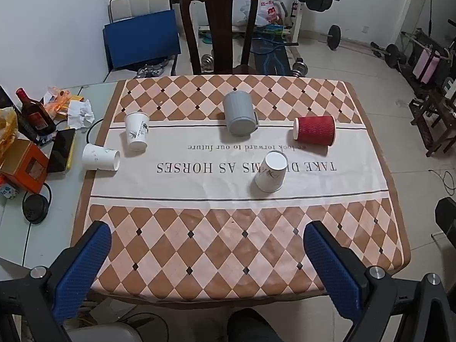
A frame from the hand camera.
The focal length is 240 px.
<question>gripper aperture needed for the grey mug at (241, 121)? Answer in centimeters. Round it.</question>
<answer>About 8cm.</answer>
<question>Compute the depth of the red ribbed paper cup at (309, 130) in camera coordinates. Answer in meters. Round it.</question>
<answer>0.58m.</answer>
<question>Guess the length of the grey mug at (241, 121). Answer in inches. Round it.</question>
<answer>It's about 5in long.</answer>
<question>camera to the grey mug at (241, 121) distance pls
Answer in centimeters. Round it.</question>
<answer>Roughly 60cm.</answer>
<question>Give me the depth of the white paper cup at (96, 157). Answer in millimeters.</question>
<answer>Approximately 555mm.</answer>
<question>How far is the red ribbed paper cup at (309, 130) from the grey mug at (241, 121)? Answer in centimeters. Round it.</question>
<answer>Somewhere around 19cm.</answer>
